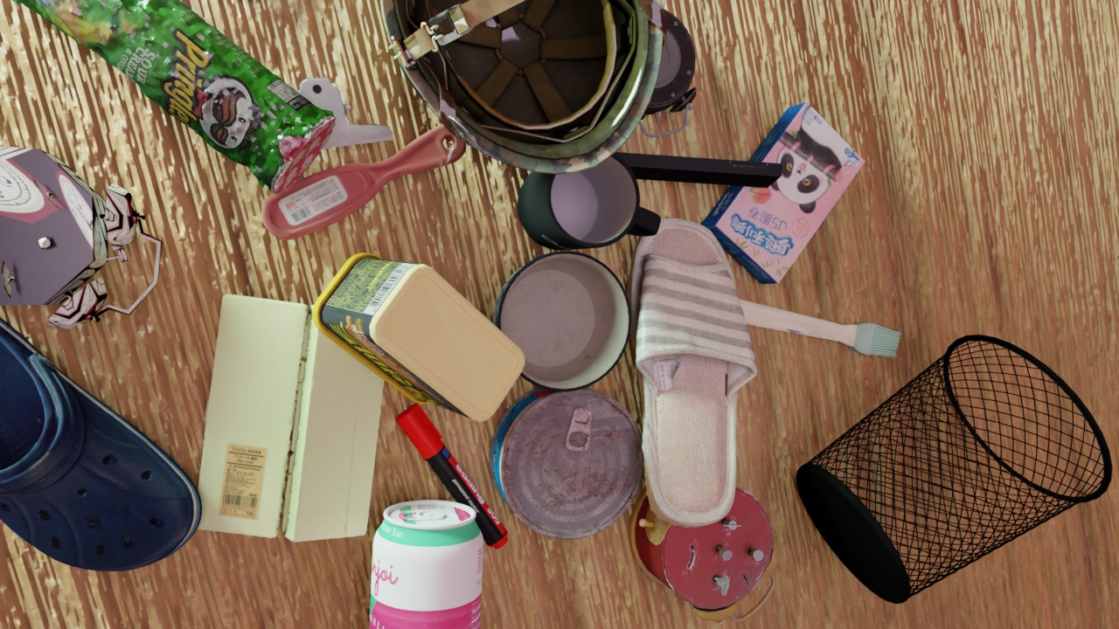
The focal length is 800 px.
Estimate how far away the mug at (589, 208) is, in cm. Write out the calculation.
Endpoints: (519, 219), (639, 195)
Real size ≈ 10.2 cm
Apparent size = √((639 − 519)² + (219 − 195)²) = 122 px
Distance from the camera = focal length × real size ÷ apparent size = 800 × 10.2 ÷ 122 = 66.9 cm
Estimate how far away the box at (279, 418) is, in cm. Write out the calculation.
Endpoints: (290, 302), (290, 541)
Real size ≈ 18.8 cm
Apparent size = 541 − 302 = 239 px
Distance from the camera = focal length × real size ÷ apparent size = 800 × 18.8 ÷ 239 = 62.9 cm
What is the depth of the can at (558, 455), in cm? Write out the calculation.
Endpoints: (491, 466), (643, 466)
Real size ≈ 13.3 cm
Apparent size = 643 − 491 = 152 px
Distance from the camera = focal length × real size ÷ apparent size = 800 × 13.3 ÷ 152 = 70.0 cm
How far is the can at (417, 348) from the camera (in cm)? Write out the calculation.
Endpoints: (339, 269), (505, 397)
Real size ≈ 15.9 cm
Apparent size = √((505 − 339)² + (397 − 269)²) = 210 px
Distance from the camera = focal length × real size ÷ apparent size = 800 × 15.9 ÷ 210 = 60.6 cm
